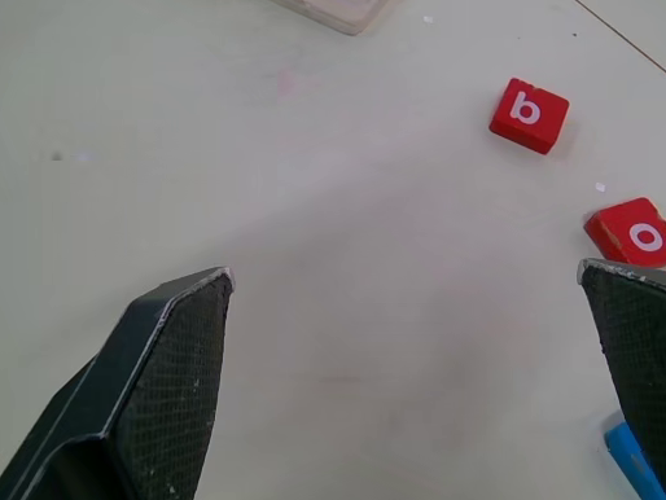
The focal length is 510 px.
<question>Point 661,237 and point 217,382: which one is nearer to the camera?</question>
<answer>Point 217,382</answer>
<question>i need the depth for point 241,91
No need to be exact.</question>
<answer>About 22 centimetres</answer>
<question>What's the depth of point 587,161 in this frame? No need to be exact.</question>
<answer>About 22 centimetres</answer>
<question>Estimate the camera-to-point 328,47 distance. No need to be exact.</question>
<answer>About 24 centimetres</answer>
